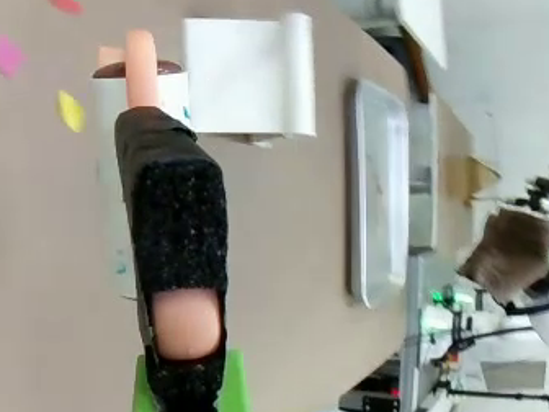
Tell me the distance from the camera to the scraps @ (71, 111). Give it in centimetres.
37.7 cm
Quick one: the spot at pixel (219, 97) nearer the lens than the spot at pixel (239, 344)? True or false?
true
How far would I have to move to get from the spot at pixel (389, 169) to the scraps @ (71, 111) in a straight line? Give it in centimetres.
82.4 cm
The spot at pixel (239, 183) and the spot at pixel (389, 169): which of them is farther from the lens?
the spot at pixel (389, 169)
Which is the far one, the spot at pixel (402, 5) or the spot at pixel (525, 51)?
the spot at pixel (525, 51)
